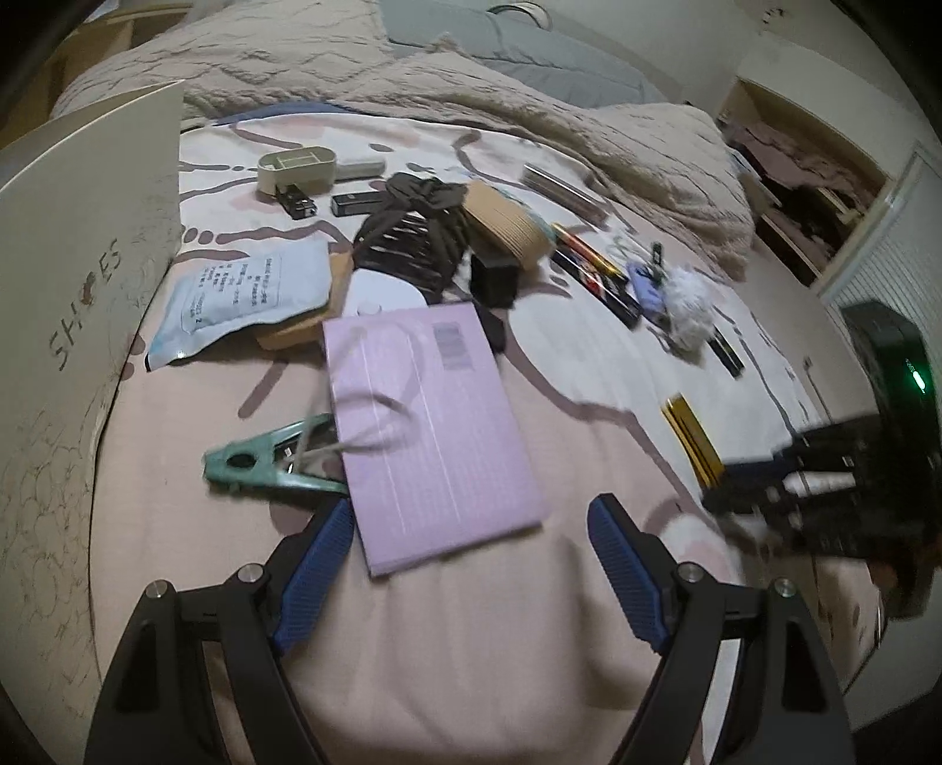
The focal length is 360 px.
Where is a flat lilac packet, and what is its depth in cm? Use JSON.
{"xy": [424, 412], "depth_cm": 12.7}
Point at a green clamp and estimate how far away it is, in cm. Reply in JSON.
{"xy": [271, 465], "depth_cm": 10.7}
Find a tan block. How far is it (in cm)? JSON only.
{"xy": [507, 224], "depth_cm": 20.2}
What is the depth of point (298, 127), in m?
0.271
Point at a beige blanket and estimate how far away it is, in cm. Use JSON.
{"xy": [471, 100], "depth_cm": 35.3}
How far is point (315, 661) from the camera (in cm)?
8.3
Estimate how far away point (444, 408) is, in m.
0.130
